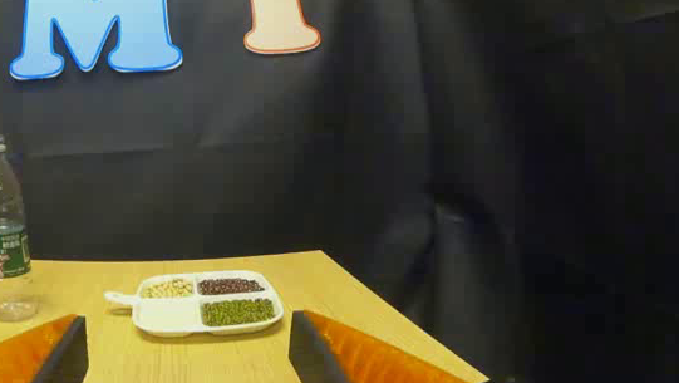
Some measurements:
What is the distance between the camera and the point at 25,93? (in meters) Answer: Along the camera's viewing axis, the point at 25,93 is 0.563 m out.
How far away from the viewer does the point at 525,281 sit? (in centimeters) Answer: From the lens, the point at 525,281 is about 75.2 cm away.
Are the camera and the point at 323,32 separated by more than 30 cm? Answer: yes
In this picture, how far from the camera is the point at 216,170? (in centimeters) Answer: The camera sees the point at 216,170 at a depth of 75.5 cm.
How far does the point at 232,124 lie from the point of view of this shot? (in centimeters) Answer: From the lens, the point at 232,124 is about 76.1 cm away.
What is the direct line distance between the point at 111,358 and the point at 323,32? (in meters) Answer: As the crow flies, the point at 111,358 to the point at 323,32 is 0.798 m.
